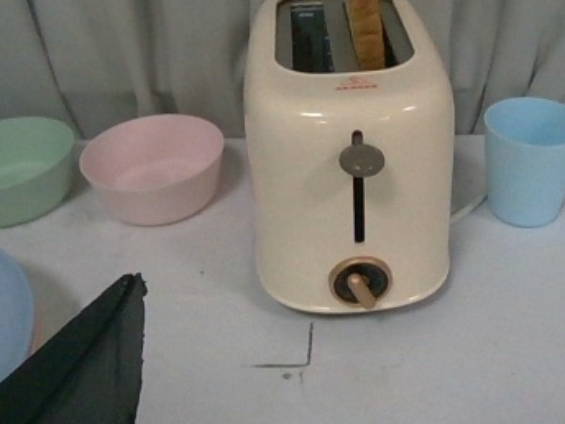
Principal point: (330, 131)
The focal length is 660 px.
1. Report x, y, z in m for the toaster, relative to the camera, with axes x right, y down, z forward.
(0.011, 0.009, 0.357)
